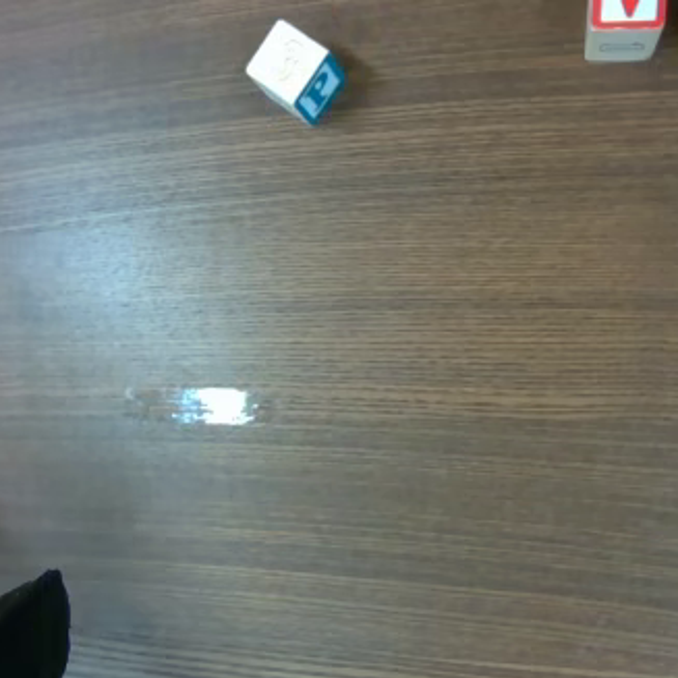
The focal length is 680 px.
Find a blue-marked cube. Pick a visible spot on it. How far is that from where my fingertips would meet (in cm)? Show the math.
Where the fingertips would meet: at (390, 618), depth ≈ 9.5 cm
Blue-marked cube: at (295, 69), depth ≈ 31.3 cm
Ahead = object depth - fingertip depth = 31.3 - 9.5 = 21.8 cm
Right of the fingertips ≈ -4.5 cm
Down from the fingertips ≈ -17.6 cm
Straight-line distance = sqrt(ahead^2 + right^2 + down^2) = sqrt(21.8^2 + (-4.5)^2 + (-17.6)^2) = 28.4 cm
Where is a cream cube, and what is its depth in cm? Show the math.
Location: (627, 32)
Edge pixels: (587, 31), (662, 31)
Size in the image = 662 - 587 = 75 px
Physical size ≈ 3.1 cm
Depth = focal length * physical size / size in the image = 680 * 3.1 / 75 = 28.1 cm
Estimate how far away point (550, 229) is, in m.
0.32
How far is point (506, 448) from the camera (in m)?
0.32
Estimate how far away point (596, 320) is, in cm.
31.4
